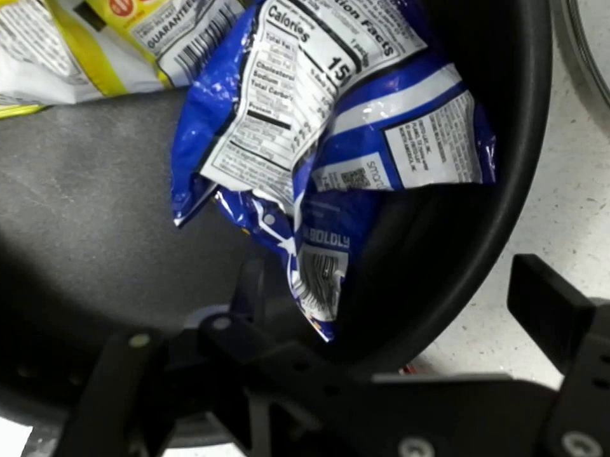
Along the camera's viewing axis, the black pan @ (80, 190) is 9 inches out.
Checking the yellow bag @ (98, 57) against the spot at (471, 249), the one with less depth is the yellow bag @ (98, 57).
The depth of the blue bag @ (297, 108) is 7 inches.
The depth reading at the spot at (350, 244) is 9 inches.
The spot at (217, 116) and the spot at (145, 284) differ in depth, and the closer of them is the spot at (217, 116).
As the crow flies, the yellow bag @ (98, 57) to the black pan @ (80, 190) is 3 inches.
